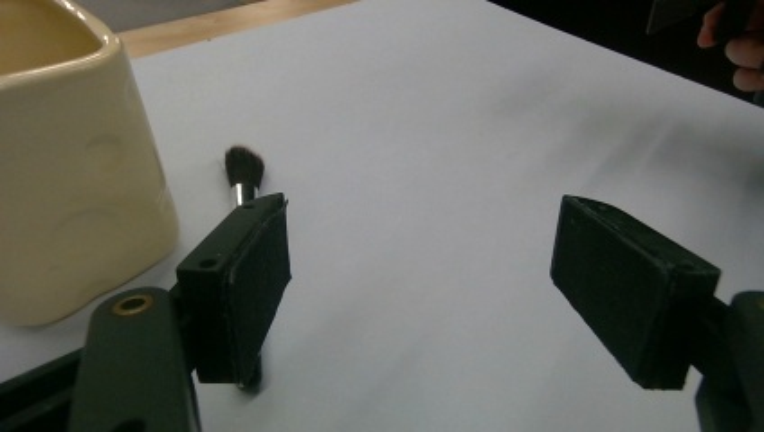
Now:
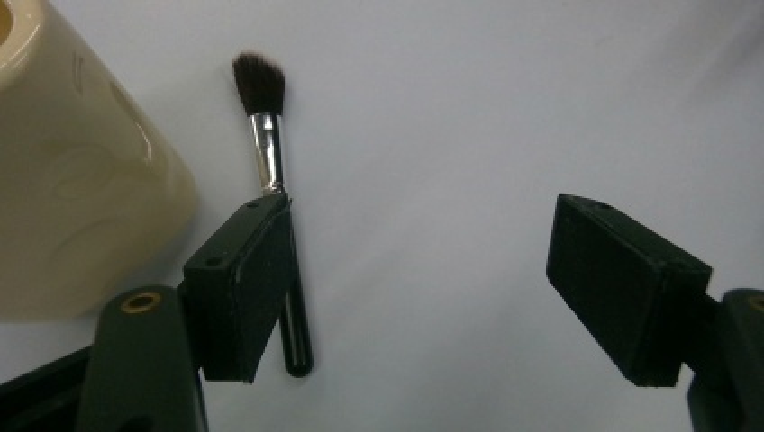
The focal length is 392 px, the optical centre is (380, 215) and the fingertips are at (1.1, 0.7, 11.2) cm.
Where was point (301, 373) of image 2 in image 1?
[254, 392]
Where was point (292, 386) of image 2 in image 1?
[238, 404]
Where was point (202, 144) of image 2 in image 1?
[189, 208]
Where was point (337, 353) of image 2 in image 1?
[297, 372]
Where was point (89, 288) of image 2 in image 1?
[66, 288]
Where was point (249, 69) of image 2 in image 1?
[237, 155]
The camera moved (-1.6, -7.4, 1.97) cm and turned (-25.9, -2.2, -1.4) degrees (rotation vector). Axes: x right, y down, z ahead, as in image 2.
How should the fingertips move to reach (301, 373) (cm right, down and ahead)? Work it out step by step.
Same point in image 1: (254, 392)
Lens distortion: small
With the camera's turn undone = (254, 392) rotated by (25.9, 2.2, 1.4) degrees = (279, 201)
Disparity in y = 201 - 373 = -172 px
Pixels from centre = 201 - 215 = -14 px
Depth = (focal length × move down - pixels from centre × move ahead) / disparity = (392 × (-7.4) - (-14) × 1.97) / (-172) = (-2900.8 - (-27.58)) / (-172) = -2873.22 / (-172) = 16.7 cm
Right of the camera = (x - centre x) × depth / focal length = (301 - 380) × 16.7 / 392 = -3.4 cm
Down from the camera = (y - centre y) × depth / focal length = (373 - 215) × 16.7 / 392 = 6.7 cm
Offset = (right, down, depth) - fingertips = (-3.4, 6.7, 16.7) - (1.1, 0.7, 11.2) = (-4.5, 6.0, 5.5) cm
Between the fingers? no
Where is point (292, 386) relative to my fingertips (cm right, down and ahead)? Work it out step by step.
Same point in image 1: (238, 404)
Lens distortion: small
With the camera's turn undone = (238, 404) rotated by (25.9, 2.2, 1.4) degrees = (266, 210)
Disparity in y = 210 - 386 = -176 px
Pixels from centre = 210 - 215 = -5 px
Depth = (focal length × move down - pixels from centre × move ahead) / disparity = (392 × (-7.4) - (-5) × 1.97) / (-176) = (-2900.8 - (-9.85)) / (-176) = -2890.95 / (-176) = 16.4 cm
Right of the camera = (x - centre x) × depth / focal length = (292 - 380) × 16.4 / 392 = -3.7 cm
Down from the camera = (y - centre y) × depth / focal length = (386 - 215) × 16.4 / 392 = 7.2 cm
Offset = (right, down, depth) - fingertips = (-3.7, 7.2, 16.4) - (1.1, 0.7, 11.2) = (-4.8, 6.5, 5.2) cm
Between the fingers? no
